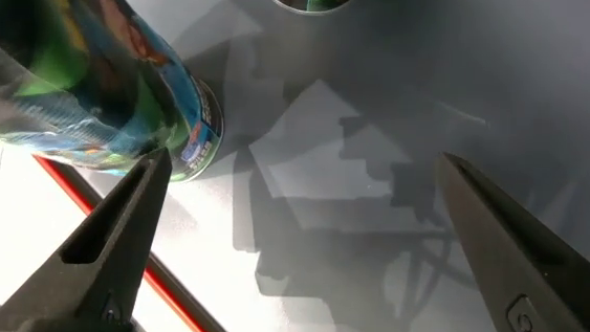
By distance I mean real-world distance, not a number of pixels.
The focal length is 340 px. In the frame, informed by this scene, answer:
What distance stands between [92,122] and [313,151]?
0.446ft

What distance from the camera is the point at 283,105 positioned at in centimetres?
21.6

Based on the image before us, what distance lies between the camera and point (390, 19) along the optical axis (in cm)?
22.9

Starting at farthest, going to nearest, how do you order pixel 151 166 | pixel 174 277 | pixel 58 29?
pixel 174 277 → pixel 151 166 → pixel 58 29

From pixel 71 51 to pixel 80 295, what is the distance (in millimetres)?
54

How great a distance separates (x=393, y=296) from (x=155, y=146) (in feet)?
0.507

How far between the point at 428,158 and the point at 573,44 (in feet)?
0.416

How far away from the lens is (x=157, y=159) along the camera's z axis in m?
0.112

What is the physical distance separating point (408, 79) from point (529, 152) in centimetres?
8.7

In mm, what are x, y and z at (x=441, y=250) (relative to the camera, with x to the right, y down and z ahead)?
(86, 50, 204)

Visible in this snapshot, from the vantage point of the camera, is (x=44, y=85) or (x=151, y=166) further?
(x=151, y=166)

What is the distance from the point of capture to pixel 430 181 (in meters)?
0.211

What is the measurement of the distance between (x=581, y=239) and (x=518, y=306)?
0.572 ft

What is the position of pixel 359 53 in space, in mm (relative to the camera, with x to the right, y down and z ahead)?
(41, -72, 224)

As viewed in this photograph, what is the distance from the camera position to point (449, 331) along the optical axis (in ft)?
0.642

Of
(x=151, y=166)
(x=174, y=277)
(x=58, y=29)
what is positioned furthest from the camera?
(x=174, y=277)

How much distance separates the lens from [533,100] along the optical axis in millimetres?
223

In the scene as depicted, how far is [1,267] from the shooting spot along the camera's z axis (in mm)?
204

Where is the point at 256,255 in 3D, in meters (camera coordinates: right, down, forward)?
(-0.023, 0.052, 0.198)

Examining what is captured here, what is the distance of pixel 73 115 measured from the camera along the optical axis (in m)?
0.087

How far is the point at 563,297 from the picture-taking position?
6.9 cm

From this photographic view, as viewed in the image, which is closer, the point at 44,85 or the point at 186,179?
the point at 44,85

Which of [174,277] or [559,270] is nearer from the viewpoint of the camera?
[559,270]
